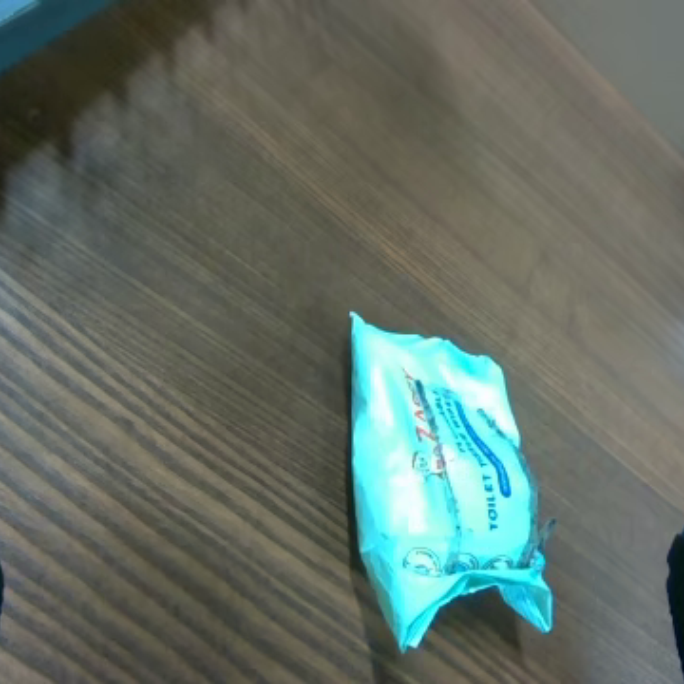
Projected onto the approach axis, the distance from the fingertips to the teal packet @ x=447, y=493 comes to 93 millimetres.
The TCP must translate sideways to align with the teal packet @ x=447, y=493, by 33 millimetres right.
